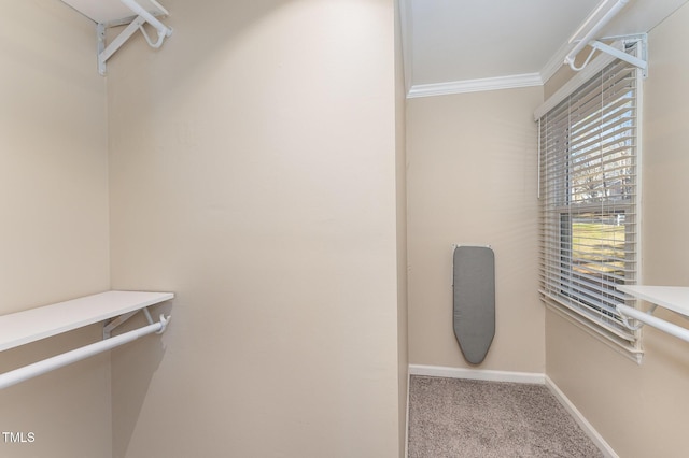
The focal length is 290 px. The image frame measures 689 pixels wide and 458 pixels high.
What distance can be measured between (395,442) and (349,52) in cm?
156

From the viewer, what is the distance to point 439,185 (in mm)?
2529

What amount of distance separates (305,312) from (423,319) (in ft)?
5.45

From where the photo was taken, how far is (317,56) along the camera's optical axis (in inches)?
46.5

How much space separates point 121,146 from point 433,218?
2218 mm

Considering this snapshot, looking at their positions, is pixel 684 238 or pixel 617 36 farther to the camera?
pixel 617 36

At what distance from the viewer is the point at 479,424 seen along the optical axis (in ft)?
6.27

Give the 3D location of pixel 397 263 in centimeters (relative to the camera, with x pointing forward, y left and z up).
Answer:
(117, -22, -14)

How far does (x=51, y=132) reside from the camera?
1218 mm

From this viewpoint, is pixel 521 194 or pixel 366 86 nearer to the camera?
pixel 366 86

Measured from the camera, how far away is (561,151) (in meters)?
2.10

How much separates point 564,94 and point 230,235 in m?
2.29

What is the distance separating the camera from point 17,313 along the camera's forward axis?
1.09 m

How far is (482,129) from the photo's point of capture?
8.04 feet

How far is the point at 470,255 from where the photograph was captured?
2426mm

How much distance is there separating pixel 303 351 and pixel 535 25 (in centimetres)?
231

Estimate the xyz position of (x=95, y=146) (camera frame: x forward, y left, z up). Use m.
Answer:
(1.38, 1.20, 0.40)

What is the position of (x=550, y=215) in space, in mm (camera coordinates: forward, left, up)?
(2227, -1595, 104)

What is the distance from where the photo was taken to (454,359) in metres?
2.50

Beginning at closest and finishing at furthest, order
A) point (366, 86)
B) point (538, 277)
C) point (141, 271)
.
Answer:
point (366, 86)
point (141, 271)
point (538, 277)

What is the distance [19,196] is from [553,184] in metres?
3.06

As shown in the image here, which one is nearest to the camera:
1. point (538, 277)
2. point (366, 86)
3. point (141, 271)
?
point (366, 86)
